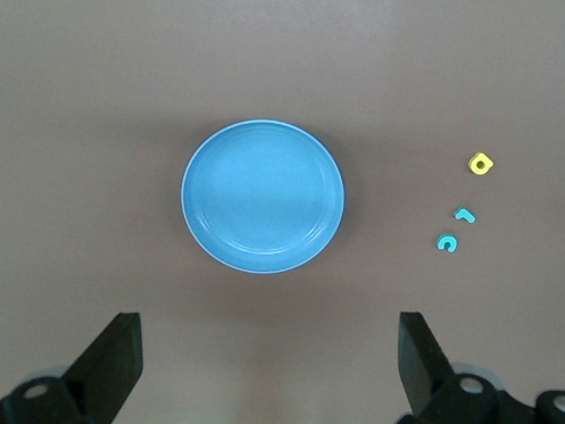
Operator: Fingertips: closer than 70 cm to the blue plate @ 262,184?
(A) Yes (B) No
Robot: A
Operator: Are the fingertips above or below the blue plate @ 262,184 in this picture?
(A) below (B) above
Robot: A
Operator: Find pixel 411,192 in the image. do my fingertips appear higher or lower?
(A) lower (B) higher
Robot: A
